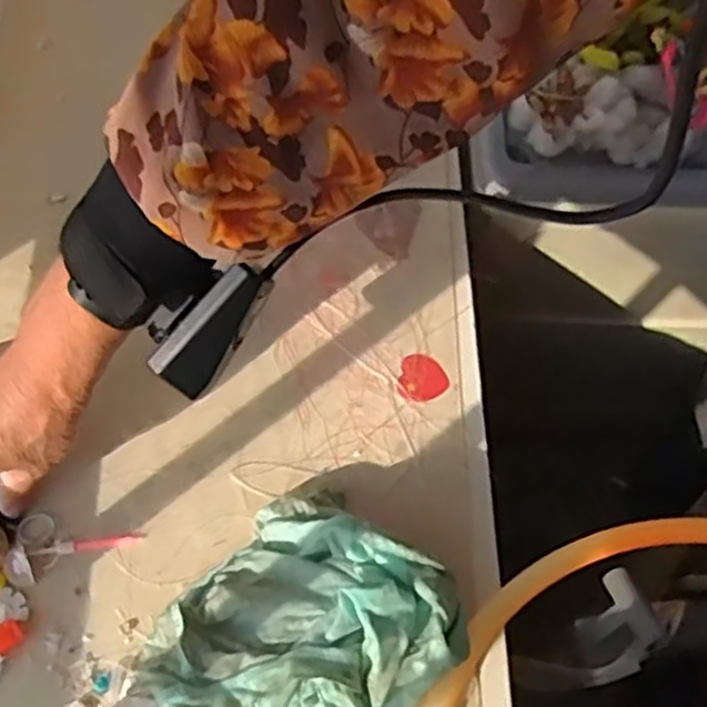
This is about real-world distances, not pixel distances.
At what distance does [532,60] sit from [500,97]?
16 millimetres

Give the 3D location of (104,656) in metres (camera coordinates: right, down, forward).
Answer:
(-0.141, 0.172, 0.422)

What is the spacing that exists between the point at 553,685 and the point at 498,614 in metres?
0.11

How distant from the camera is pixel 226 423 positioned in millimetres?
498

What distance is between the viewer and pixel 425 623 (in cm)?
40.5

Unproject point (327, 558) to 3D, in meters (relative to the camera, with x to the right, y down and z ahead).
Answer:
(-0.015, 0.113, 0.424)

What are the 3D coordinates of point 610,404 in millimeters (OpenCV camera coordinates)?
(302, 66, 977)

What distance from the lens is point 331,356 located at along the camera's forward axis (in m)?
0.53

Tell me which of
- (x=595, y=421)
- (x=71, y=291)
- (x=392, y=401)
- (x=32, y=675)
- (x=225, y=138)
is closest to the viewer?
(x=225, y=138)

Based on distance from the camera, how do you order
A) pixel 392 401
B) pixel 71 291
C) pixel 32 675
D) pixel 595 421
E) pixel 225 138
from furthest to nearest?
pixel 595 421
pixel 392 401
pixel 32 675
pixel 71 291
pixel 225 138

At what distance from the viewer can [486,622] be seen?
45.2 cm

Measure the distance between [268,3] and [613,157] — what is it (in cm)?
35.8

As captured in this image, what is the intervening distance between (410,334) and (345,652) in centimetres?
22.5

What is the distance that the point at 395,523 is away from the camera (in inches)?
18.92

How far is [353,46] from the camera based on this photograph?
29.7 centimetres

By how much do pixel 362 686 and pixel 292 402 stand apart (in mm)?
188

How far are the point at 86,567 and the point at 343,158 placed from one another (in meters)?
0.28

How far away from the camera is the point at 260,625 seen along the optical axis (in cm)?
40.3

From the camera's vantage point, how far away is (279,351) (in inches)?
20.57

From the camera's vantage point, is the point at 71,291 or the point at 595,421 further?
the point at 595,421

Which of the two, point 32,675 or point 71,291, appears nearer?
point 71,291

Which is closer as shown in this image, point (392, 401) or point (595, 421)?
point (392, 401)

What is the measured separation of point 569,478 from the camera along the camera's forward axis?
3.145ft
